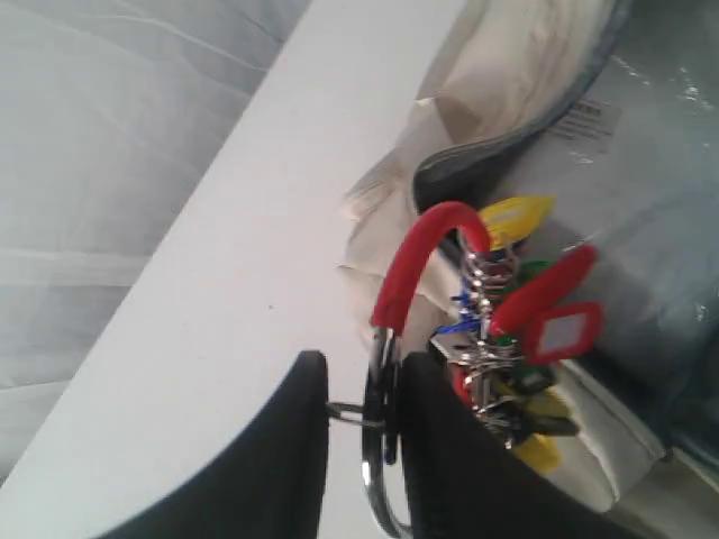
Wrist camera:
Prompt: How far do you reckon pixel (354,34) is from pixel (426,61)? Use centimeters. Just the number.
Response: 9.2

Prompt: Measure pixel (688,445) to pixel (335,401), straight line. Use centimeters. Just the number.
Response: 24.7

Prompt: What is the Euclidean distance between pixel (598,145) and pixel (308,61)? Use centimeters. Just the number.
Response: 34.3

